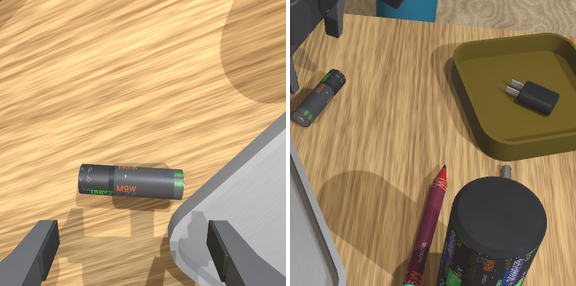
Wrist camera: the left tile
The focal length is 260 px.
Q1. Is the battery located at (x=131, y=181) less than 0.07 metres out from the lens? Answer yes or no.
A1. no

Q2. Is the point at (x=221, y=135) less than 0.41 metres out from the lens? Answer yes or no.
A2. yes

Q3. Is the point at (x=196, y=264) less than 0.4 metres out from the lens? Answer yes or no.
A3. yes

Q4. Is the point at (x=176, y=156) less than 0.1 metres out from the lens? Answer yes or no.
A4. no

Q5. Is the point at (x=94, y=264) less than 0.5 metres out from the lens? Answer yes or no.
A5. yes

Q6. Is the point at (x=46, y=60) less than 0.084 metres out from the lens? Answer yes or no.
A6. no

